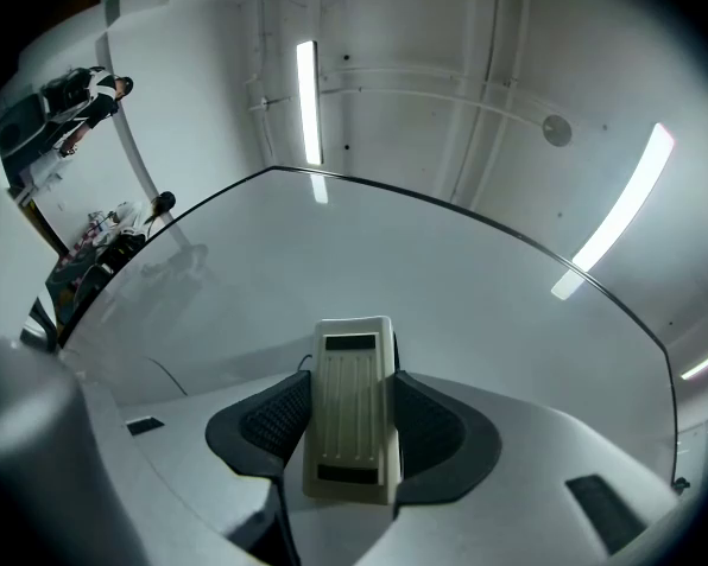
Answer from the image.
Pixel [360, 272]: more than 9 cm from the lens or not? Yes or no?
Yes

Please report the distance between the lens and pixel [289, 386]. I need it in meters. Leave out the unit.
0.080

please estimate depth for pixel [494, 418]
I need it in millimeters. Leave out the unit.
96

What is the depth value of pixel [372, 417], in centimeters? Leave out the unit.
8.3

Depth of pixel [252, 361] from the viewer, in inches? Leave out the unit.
5.3

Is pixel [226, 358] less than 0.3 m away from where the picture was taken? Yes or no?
Yes

